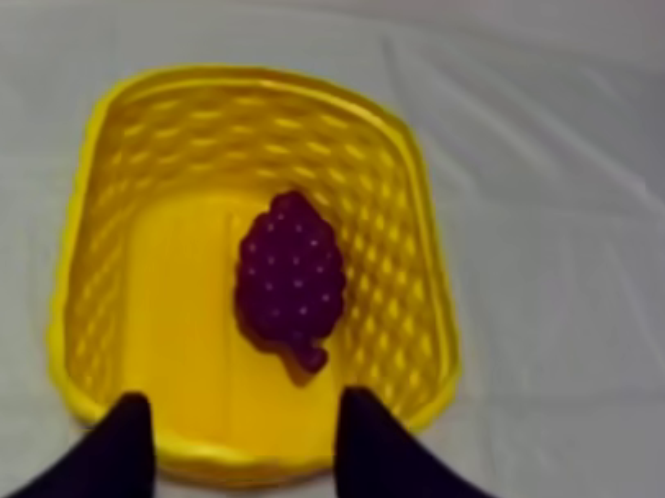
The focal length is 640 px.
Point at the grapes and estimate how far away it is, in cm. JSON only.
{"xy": [289, 277], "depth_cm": 34.4}
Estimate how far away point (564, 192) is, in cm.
48.5
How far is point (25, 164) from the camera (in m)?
0.416
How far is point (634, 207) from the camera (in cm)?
49.3
